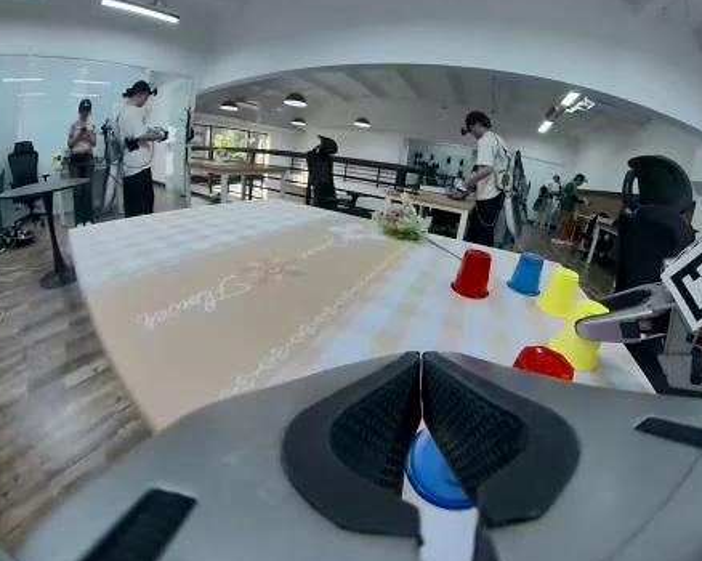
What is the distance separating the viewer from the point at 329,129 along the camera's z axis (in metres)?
4.331

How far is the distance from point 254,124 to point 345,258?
5925 millimetres

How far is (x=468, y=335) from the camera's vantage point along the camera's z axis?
0.999ft

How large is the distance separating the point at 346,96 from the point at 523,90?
3.308m

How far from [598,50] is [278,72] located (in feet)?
12.720

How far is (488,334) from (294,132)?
5.420 metres

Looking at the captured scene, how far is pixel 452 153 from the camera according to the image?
365.6cm

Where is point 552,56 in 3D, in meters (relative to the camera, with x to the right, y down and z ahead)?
(1.704, -1.995, 1.094)

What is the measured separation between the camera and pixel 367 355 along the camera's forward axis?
27.8cm

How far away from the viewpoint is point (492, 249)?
671 millimetres

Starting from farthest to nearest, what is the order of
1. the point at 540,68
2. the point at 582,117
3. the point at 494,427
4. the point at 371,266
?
the point at 582,117, the point at 540,68, the point at 371,266, the point at 494,427

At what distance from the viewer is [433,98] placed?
334.8cm

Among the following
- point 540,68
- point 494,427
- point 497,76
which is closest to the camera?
point 494,427

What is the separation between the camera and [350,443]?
72 mm

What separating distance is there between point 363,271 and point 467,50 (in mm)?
2571

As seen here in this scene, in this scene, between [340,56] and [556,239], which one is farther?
[556,239]

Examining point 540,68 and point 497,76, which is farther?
point 497,76

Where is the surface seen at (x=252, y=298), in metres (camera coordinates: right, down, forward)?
(-0.144, 0.029, 0.363)

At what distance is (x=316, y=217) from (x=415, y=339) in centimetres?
64.5

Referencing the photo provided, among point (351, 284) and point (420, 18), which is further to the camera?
point (420, 18)

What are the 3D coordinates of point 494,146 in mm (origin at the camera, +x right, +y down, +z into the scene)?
(1216, -1160, 1645)

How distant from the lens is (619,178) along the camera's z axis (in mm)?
2177

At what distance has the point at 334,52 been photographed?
7.089 ft
